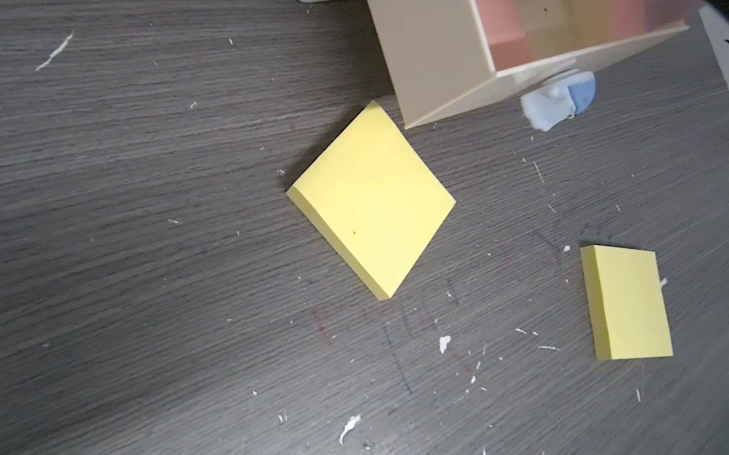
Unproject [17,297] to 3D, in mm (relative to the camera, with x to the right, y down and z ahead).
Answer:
(-132, 25, 138)

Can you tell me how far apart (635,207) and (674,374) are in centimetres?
13.1

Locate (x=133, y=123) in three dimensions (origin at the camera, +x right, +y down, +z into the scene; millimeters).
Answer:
(-106, -45, 179)

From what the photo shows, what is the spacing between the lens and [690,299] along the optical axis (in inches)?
16.37

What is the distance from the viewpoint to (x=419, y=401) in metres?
0.23

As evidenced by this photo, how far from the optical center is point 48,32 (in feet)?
0.55

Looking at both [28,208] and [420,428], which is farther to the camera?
[420,428]

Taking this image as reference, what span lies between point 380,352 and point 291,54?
162mm

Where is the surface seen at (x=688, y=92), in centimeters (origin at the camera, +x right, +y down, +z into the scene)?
(33.5, -13.1, 51.4)

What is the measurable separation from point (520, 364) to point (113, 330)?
24.0cm

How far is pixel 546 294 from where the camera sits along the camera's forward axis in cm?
31.1

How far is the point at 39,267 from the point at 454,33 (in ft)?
0.60

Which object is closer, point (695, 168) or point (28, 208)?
point (28, 208)

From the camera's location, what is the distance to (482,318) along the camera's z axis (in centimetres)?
27.1

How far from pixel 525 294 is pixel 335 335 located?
149 mm

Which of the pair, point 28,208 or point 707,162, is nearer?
point 28,208

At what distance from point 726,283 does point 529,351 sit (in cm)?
29.3

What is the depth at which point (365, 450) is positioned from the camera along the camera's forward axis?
0.675 ft

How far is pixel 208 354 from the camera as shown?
0.17 metres

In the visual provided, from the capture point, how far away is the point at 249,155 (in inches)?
8.18

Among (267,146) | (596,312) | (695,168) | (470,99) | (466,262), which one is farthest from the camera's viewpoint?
(695,168)

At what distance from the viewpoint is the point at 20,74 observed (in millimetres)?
157

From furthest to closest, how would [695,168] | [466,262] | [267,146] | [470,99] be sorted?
[695,168] > [466,262] > [267,146] > [470,99]
